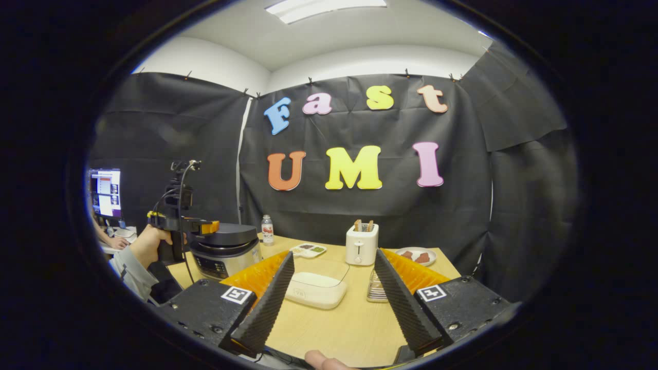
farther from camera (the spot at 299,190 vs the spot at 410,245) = the spot at 299,190
